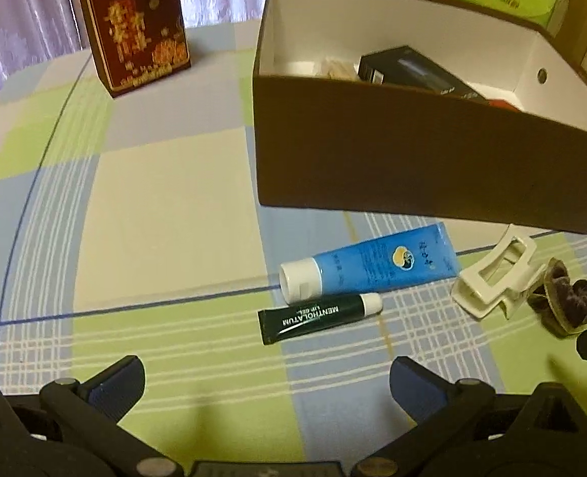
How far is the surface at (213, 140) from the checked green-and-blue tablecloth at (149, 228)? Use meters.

Looks like 0.112 meters.

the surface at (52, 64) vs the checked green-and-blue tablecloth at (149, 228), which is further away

The surface at (52, 64) is more distant.

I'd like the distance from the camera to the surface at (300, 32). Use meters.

Estimated at 0.405 meters.

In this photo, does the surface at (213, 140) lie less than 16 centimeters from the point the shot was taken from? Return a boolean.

false

